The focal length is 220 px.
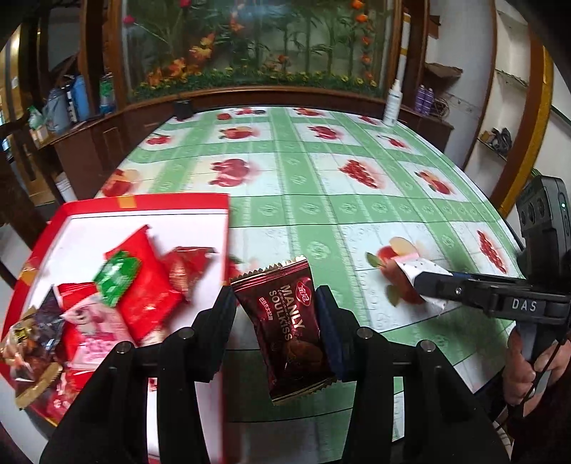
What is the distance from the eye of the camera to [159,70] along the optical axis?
92.7 cm

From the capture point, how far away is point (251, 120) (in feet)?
1.674

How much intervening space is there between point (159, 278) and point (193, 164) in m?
0.250

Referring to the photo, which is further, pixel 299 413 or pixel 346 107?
pixel 346 107

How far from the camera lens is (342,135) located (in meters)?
0.465

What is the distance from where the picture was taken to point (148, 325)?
0.125 m

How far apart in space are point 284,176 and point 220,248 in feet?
0.529

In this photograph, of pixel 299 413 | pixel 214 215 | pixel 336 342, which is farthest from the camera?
pixel 214 215

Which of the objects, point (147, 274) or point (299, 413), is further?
point (147, 274)

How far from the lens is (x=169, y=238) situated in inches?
8.39

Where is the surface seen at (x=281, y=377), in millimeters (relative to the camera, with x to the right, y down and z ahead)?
(3, 68, 91)

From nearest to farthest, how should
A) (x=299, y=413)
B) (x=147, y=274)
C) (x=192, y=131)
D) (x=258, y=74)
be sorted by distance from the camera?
(x=299, y=413), (x=147, y=274), (x=192, y=131), (x=258, y=74)

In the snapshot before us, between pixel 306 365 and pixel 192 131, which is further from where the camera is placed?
pixel 192 131

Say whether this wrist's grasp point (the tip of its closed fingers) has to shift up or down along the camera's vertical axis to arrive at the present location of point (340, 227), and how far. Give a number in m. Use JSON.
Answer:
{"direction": "up", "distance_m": 0.045}

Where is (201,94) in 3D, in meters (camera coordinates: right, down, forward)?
(-0.432, -0.831, 1.046)

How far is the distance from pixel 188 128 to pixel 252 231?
1.351ft

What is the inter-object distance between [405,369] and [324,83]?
151.9cm

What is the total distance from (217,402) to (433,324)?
196 millimetres

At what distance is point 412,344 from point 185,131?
1.907ft

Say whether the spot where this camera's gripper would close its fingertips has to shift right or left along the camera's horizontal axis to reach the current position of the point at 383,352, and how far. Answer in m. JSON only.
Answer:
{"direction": "right", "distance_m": 0.039}

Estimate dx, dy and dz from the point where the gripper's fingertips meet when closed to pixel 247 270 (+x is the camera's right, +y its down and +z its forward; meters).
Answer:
(-0.025, -0.004, 0.069)

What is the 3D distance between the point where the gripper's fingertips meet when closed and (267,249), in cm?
9.1

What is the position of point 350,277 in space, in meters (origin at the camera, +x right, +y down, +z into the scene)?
(0.072, 0.039, 0.198)

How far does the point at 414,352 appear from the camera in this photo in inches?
2.57

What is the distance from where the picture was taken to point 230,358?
0.464 feet

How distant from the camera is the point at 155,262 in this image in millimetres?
155

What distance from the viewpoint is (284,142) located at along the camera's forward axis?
0.408 metres
